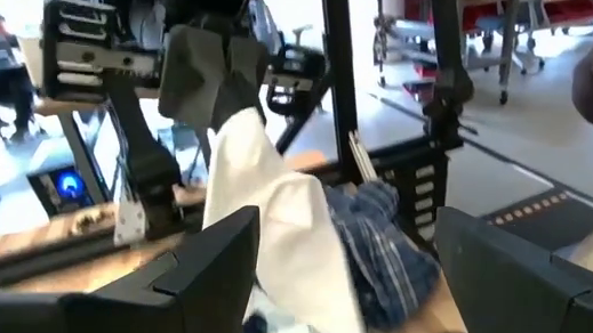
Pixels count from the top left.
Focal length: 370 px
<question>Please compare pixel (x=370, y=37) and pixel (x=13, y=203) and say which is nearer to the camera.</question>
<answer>Pixel (x=13, y=203).</answer>
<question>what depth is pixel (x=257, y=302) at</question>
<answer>~16.0 inches.</answer>
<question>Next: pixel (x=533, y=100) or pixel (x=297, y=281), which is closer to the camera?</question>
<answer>Pixel (x=297, y=281).</answer>
